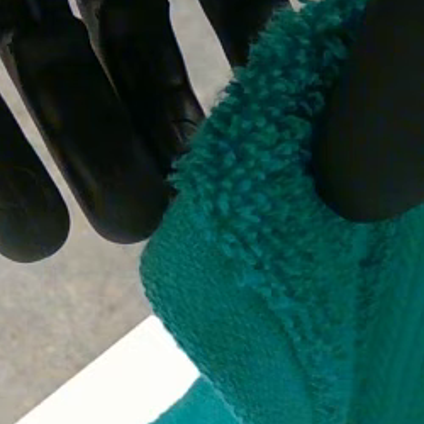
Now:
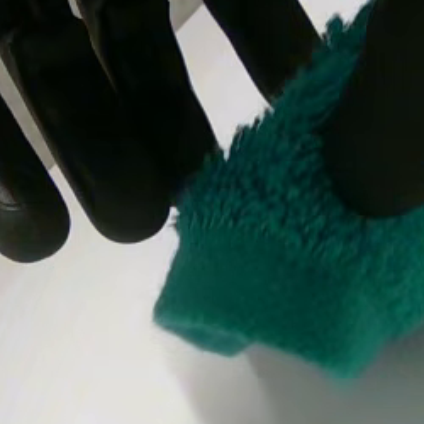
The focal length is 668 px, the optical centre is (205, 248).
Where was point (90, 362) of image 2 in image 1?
out of view
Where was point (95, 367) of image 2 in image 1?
out of view
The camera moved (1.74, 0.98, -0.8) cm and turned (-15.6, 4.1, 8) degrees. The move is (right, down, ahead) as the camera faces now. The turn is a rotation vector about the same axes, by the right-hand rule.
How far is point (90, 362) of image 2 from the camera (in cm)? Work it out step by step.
Match in image 1: out of view, so can't triangulate
Estimated depth: about 33.4 cm
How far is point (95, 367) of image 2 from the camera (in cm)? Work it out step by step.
Match in image 1: out of view, so can't triangulate
Estimated depth: about 32.7 cm
